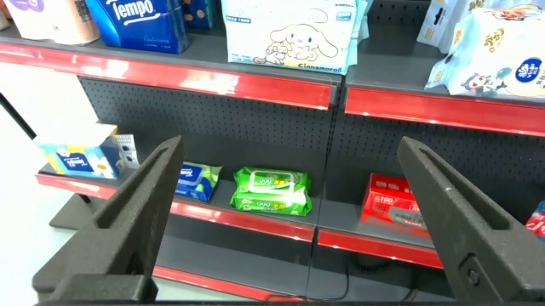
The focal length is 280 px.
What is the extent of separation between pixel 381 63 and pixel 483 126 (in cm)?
18.6

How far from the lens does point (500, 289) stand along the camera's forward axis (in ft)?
0.234

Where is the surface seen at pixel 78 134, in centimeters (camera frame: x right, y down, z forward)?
(-51.3, -6.6, 75.3)

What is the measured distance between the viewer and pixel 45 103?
1042mm

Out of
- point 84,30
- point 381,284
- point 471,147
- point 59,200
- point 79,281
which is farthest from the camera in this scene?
point 59,200

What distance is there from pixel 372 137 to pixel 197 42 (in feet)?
1.483

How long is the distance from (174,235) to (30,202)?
0.734 m

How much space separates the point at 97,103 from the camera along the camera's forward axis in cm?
82.5

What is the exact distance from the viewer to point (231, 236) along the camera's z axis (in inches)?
41.13

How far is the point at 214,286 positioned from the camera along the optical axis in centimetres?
93.1

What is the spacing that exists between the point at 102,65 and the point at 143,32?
98mm

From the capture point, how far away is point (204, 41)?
552 millimetres

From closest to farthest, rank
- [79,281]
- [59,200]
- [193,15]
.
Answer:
1. [79,281]
2. [193,15]
3. [59,200]

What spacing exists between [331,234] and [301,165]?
8.05 inches

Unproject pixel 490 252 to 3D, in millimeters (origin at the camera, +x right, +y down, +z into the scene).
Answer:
(57, 24, 74)

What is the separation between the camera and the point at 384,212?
68.0 centimetres

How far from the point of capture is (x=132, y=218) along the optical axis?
8.2 cm

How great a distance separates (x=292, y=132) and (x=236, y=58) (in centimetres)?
30.2

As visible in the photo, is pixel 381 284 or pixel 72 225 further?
pixel 72 225

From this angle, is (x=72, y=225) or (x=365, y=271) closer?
(x=365, y=271)

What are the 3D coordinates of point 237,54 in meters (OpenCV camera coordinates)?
(-0.057, -0.176, 0.475)

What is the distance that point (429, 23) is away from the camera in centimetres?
55.5

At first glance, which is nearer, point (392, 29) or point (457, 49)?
point (457, 49)
